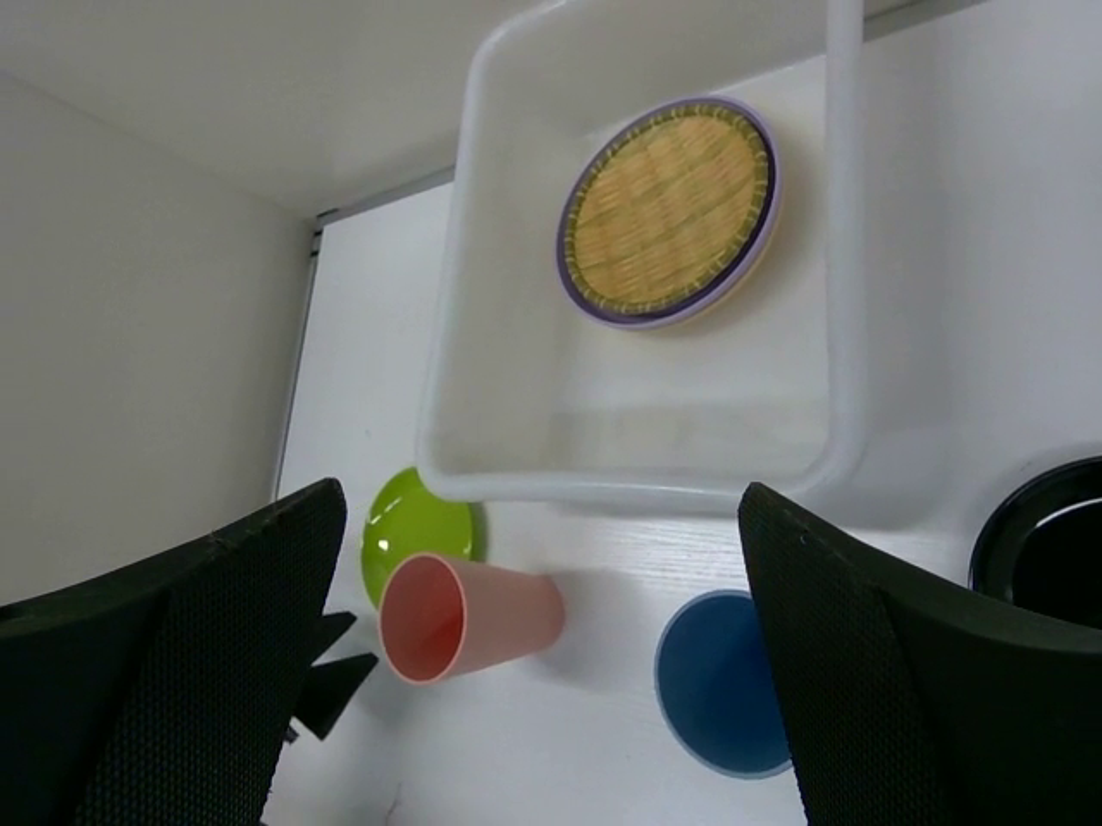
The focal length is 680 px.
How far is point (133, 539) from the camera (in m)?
0.743
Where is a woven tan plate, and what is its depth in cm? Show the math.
Pixel: (667, 207)
Edges: (588, 302), (748, 115)
Span in pixels = sqrt((748 - 588)**2 + (302 - 115)**2) = 246 px
True span ~ 18.2 cm
Depth = focal length * true span / span in pixels = 680 * 18.2 / 246 = 50.3 cm
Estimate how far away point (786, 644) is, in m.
0.116
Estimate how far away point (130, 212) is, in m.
0.757
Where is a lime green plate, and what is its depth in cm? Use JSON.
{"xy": [410, 520], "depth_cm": 66.4}
